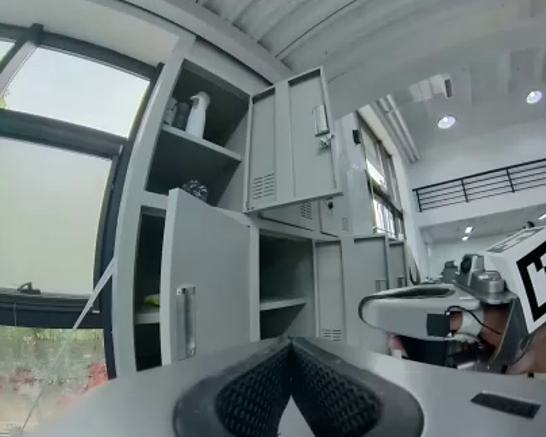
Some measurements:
Query: Report the depth value at the point at [197, 255]. In inches, please.
Result: Roughly 13.3 inches
Query: What's the front-to-back distance from the point at [215, 269] to the point at [399, 81], relative to the camera in inches?
Result: Roughly 37.1 inches
Query: what depth is the point at [247, 397] at
In inches, please.
Result: Roughly 2.5 inches
Query: What's the distance from my viewpoint to the point at [461, 181] in inches?
Result: Roughly 160.4 inches
Query: Between the point at [403, 344] and the point at [122, 160], which is at greater depth?
Result: The point at [122, 160]
Query: How far are the point at [461, 181] and the point at [215, 269] from each other in inches?
Result: Roughly 247.1 inches
Query: Q: distance between the point at [122, 160] and the point at [197, 255] in inches?
Result: Roughly 37.3 inches
